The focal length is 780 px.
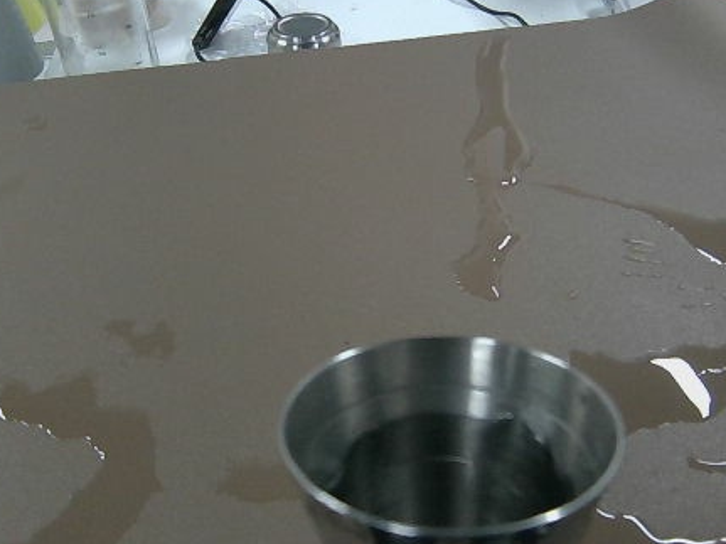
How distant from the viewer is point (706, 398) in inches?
9.95

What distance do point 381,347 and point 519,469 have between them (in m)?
0.04

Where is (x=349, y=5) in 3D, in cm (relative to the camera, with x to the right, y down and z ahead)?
(-1.3, -25.7, 75.0)

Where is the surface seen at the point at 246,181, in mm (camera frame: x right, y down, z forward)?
(-53, -41, 356)

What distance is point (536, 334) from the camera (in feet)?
0.91

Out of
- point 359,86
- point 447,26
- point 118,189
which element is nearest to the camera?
point 118,189

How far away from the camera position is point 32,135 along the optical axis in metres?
0.40

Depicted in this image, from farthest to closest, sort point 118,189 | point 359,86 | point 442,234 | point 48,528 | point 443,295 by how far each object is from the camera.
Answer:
point 359,86 > point 118,189 > point 442,234 > point 443,295 > point 48,528

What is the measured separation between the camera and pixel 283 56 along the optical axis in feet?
1.47

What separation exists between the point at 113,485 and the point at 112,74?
0.27 m

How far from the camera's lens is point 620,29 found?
0.45 metres

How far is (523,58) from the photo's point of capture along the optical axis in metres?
0.43

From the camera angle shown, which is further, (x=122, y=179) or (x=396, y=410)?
(x=122, y=179)

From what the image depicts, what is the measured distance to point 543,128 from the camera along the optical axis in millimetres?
377

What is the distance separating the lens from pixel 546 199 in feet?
1.10

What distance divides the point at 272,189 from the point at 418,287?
3.62 inches

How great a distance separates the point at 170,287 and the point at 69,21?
24.7cm

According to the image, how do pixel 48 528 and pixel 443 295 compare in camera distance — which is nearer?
pixel 48 528

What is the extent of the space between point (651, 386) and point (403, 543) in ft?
0.49

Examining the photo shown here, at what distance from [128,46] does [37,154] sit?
0.444 ft

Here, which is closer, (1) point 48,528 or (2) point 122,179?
(1) point 48,528

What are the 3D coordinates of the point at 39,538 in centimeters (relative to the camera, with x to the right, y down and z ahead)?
(-9.3, 7.6, 22.8)

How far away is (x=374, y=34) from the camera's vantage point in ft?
2.30
